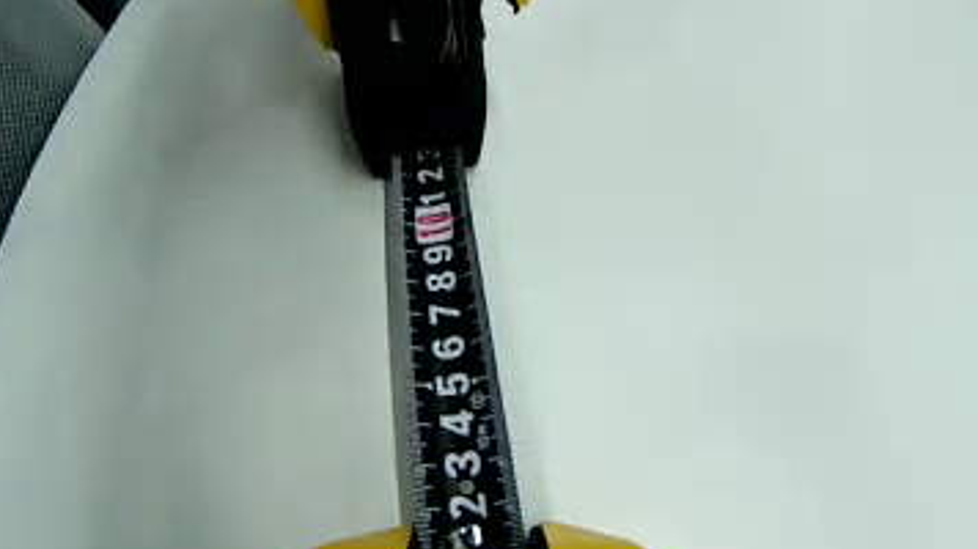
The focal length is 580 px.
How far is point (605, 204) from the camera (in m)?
0.183
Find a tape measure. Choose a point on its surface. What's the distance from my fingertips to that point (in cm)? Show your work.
Where the fingertips would meet: at (499, 524), depth ~ 12.5 cm
Tape measure: at (468, 525), depth ~ 11.8 cm
Ahead = object depth - fingertip depth = 11.8 - 12.5 = -0.7 cm
Right of the fingertips ~ -0.7 cm
Down from the fingertips ~ -0.4 cm
Straight-line distance = sqrt(ahead**2 + right**2 + down**2) = sqrt((-0.7)**2 + (-0.7)**2 + (-0.4)**2) = 1.1 cm
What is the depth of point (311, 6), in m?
0.175
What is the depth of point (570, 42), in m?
0.237
